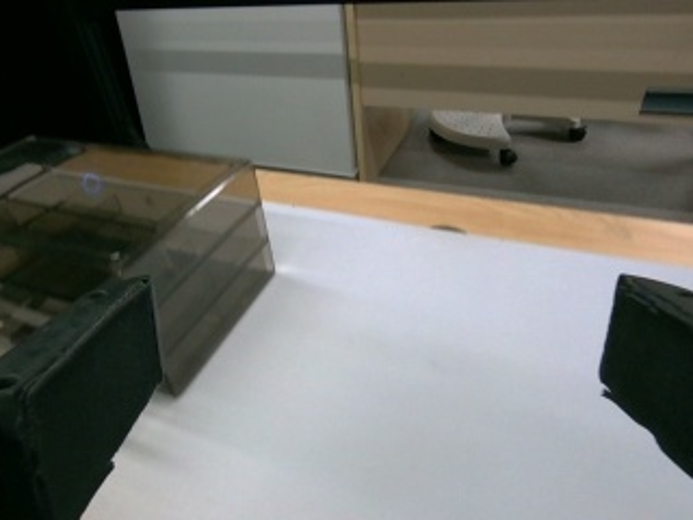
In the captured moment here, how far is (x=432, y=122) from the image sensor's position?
191.7 cm

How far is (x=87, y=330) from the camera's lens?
0.226 ft

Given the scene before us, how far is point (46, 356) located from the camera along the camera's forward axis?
2.46 inches

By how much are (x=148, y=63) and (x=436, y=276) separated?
1.634 meters

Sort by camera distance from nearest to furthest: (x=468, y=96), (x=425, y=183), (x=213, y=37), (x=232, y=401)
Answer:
(x=232, y=401) → (x=468, y=96) → (x=213, y=37) → (x=425, y=183)

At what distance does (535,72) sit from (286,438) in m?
1.281

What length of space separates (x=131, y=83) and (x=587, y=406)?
5.936ft

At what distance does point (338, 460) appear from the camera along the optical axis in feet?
0.835

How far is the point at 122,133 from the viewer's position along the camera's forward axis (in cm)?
150.6

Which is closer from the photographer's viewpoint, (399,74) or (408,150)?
(399,74)

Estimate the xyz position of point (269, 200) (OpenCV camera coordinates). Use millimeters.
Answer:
(-85, -66, 522)

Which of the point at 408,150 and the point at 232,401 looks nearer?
the point at 232,401

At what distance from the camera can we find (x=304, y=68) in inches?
57.56

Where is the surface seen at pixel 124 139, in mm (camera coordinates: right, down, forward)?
(-722, -391, 1513)

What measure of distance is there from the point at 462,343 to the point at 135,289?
26.2cm

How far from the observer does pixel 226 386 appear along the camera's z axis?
300 millimetres

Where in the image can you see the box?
[85,248]

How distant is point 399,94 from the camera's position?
1.438 m
